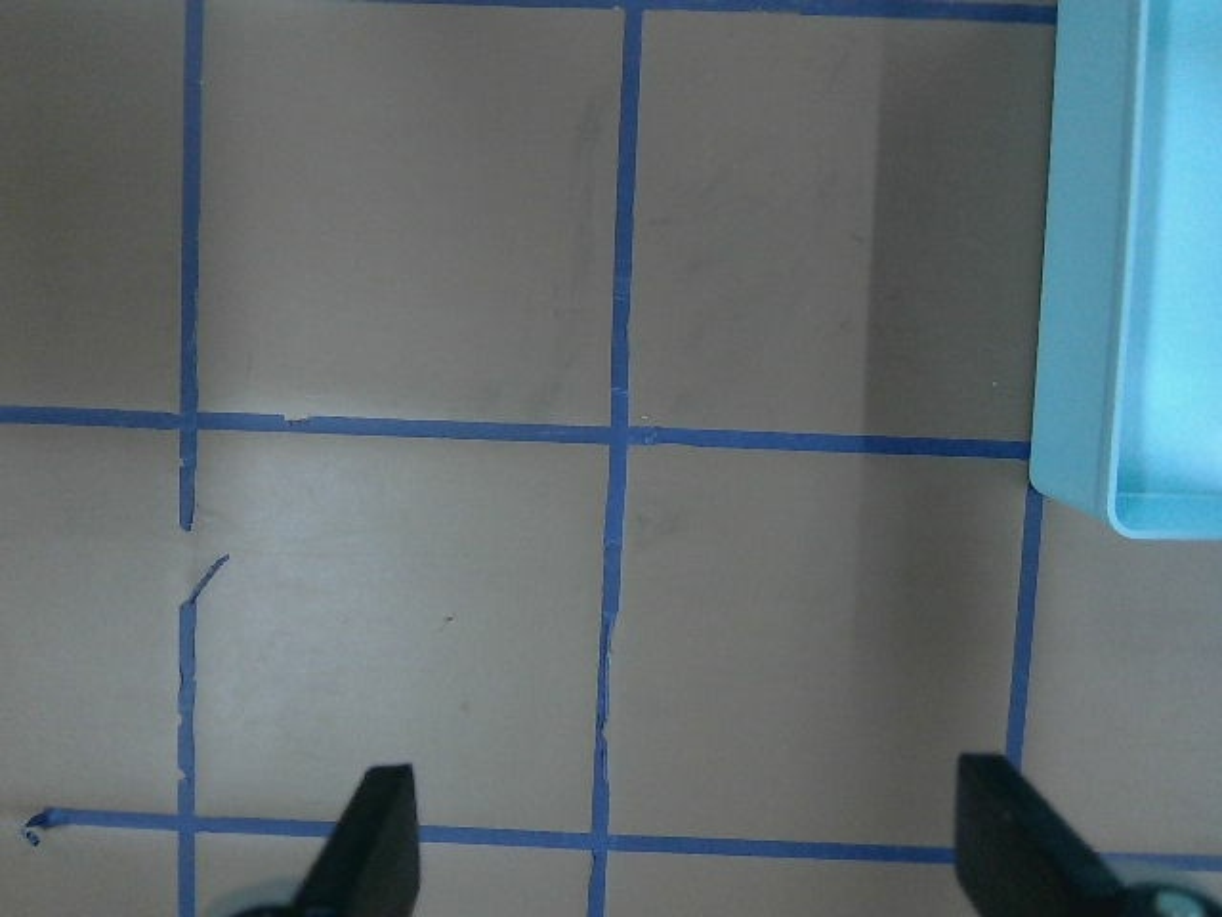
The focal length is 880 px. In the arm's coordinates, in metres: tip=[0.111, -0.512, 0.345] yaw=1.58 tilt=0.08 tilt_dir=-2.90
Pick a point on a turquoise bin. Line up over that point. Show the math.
Turquoise bin: at (1089, 285)
Spot straight below the gripper: (650, 549)
Offset right in the picture ~ 0.217 m
Offset up in the picture ~ 0.136 m
Picture right, in the arm's axes = (cos(yaw), sin(yaw)) = (cos(1.58), sin(1.58)) = (-0.009, 1.000)
Picture up, in the arm's axes = (-sin(yaw), cos(yaw)) = (-1.000, -0.009)
Move = offset right * picture right + offset up * picture up = 0.217 * (-0.009, 1.000) + 0.136 * (-1.000, -0.009) = (-0.138, 0.216) m
Target = tip + move = (0.111, -0.512) + (-0.138, 0.216) = (-0.027, -0.296) m
Distance to move = sqrt((-0.138)**2 + 0.216**2) = 0.256 m
Lined up already (within 0.02 m)? 0.256 >= 0.02, so no
